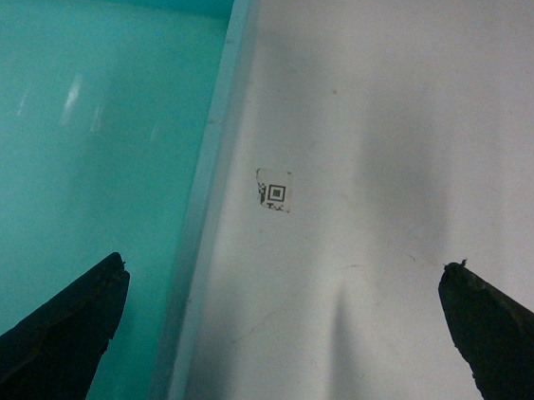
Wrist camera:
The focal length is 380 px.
from the fingertips, is the small square code sticker at column 274, row 193 under 6 centimeters away
(yes/no)
no
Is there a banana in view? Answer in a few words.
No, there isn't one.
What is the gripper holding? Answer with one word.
Nothing
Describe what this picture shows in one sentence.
Two dark gripper fingers hover over a pale surface with a small, worn square code marker on it, next to a smooth teal area with a raised edge on the left.
